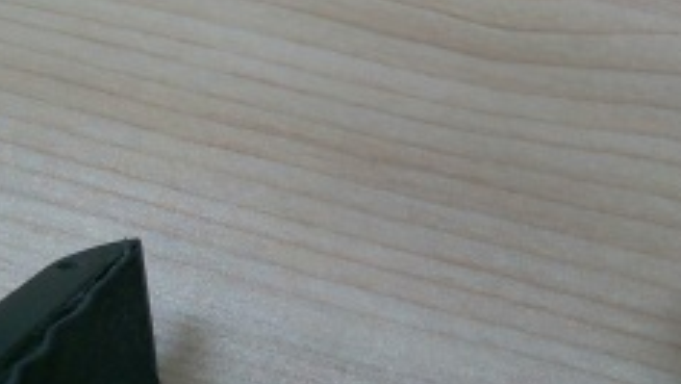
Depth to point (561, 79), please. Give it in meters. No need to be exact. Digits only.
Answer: 0.12
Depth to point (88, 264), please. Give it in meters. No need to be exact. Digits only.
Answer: 0.08
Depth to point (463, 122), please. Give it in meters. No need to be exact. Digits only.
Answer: 0.12
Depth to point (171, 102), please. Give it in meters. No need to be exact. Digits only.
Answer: 0.12
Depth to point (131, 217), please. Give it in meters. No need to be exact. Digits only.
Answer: 0.11
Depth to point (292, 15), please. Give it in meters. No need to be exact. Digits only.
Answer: 0.13
